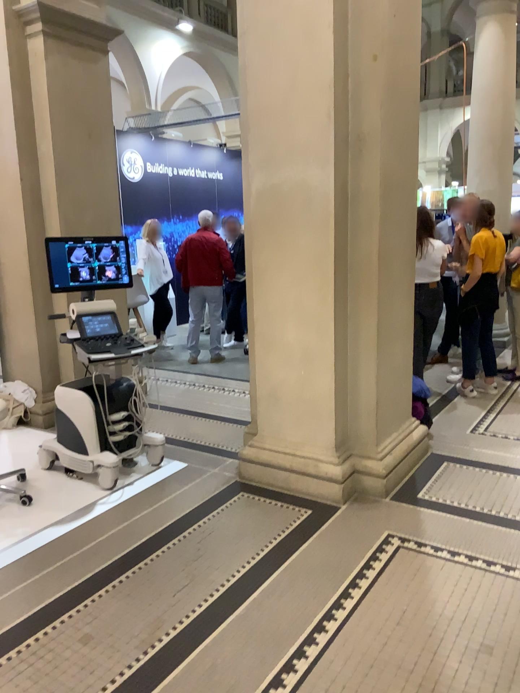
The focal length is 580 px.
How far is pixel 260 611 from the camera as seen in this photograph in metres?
2.35

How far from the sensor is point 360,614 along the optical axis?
2.32m

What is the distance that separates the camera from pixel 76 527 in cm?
307

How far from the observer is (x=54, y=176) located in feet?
14.5

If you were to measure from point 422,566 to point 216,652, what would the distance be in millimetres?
1034

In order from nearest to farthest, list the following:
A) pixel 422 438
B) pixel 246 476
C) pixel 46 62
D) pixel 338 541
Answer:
pixel 338 541
pixel 246 476
pixel 422 438
pixel 46 62

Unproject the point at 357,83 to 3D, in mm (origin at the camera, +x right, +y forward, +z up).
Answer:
(512, 3064, 1383)

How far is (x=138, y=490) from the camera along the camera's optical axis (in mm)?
3498

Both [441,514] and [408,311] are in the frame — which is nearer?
[441,514]

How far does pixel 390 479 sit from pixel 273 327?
1129mm

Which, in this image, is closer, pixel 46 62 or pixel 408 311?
pixel 408 311

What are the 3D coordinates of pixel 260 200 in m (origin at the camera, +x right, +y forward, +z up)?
(-0.01, 3.29, 0.82)

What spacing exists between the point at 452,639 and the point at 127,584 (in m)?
1.38

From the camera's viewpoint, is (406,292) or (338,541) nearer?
(338,541)

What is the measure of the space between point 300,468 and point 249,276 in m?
1.17

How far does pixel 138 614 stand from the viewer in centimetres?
236

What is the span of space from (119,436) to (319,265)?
5.50ft

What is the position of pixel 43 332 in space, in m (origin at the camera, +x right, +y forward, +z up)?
(-1.69, 4.49, 0.09)

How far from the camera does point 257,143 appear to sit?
3230 mm

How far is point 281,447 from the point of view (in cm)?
348

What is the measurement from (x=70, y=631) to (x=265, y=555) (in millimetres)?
922

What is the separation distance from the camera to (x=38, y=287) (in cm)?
446

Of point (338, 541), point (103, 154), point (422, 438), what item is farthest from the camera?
point (103, 154)
